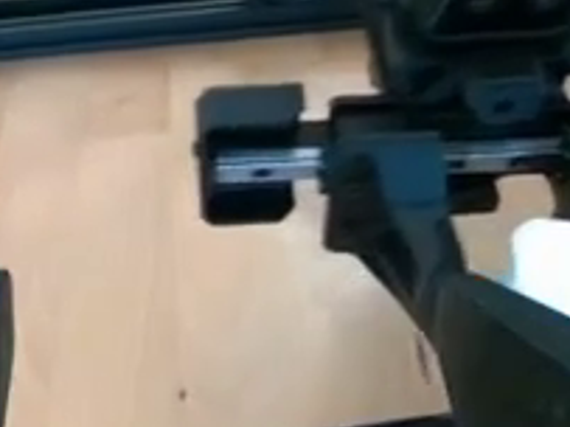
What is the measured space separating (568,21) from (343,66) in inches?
10.50

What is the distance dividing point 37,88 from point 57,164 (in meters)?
0.092

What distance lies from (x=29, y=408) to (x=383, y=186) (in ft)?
0.508

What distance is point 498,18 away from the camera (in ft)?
0.885

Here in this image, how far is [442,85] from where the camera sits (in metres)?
0.287

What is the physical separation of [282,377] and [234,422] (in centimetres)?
2.7

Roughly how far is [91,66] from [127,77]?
0.097 feet

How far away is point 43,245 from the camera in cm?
40.4

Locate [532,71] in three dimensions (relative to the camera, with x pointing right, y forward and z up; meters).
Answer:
(0.071, 0.279, 0.042)

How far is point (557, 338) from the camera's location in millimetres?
92

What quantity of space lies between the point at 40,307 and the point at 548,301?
21.4 cm

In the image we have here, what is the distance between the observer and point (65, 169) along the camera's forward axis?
456 millimetres

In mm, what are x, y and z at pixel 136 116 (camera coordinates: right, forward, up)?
(-83, 498, 54)

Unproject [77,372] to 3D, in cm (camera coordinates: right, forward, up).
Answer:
(-7.9, 34.1, -6.0)

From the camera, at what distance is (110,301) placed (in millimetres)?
373

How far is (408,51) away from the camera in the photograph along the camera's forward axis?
288 mm

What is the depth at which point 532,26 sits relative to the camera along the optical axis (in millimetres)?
277

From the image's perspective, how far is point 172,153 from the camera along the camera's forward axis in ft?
1.532
